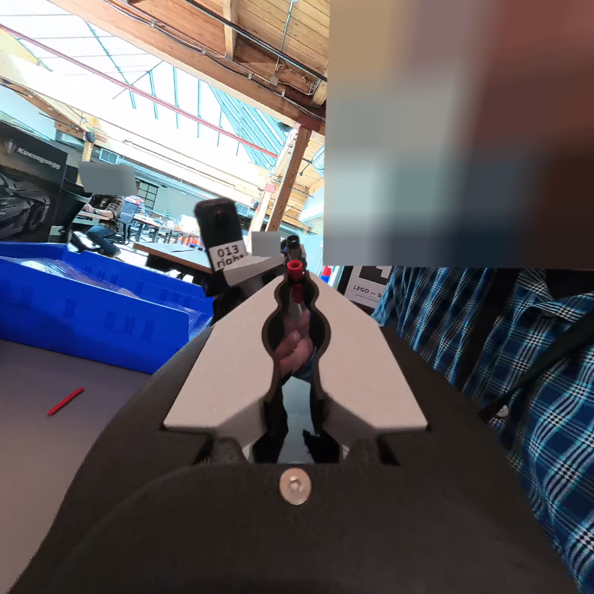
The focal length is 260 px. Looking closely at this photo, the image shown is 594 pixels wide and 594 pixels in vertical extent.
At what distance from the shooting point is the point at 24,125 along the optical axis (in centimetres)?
495.1

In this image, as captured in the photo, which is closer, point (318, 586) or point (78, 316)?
point (318, 586)

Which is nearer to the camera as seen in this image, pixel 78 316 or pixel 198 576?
pixel 198 576

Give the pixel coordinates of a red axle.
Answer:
[65, 401]

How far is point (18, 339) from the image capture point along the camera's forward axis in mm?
329

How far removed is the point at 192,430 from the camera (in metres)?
0.06

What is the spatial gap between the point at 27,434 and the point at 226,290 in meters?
0.21

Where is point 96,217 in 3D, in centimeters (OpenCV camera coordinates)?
(-243.3, -95.2, 324.5)

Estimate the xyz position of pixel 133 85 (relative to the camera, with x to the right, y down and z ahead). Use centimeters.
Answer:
(-295.1, -381.8, 489.2)

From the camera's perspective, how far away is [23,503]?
17.2 cm

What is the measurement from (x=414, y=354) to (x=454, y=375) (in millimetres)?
231

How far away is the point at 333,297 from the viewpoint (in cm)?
11.1

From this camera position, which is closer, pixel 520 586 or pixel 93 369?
pixel 520 586

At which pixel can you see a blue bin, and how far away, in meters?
(85,301), 0.325 meters

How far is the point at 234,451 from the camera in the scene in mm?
57

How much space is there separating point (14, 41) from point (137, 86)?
1.73 m

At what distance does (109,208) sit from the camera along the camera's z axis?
3638 mm

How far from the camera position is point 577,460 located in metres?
0.16

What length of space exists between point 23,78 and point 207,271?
6.05 m
